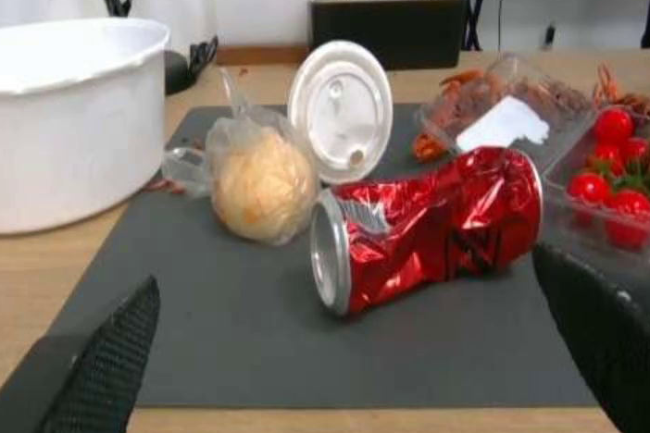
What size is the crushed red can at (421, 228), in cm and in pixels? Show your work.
Actual size ≈ 14.0 cm
Edges: (311, 259), (541, 196)
Apparent size = √((541 - 311)² + (259 - 196)²) = 238 px
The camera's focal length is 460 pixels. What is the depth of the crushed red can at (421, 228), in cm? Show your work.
Depth = focal length × actual size / apparent size = 460 × 14.0 / 238 = 27.1 cm
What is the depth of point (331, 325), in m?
0.263
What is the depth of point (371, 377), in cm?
23.3
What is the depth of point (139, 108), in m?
0.365
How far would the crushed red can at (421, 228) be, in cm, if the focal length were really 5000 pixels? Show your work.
Depth = focal length × actual size / apparent size = 5000 × 14.0 / 238 = 294.1 cm
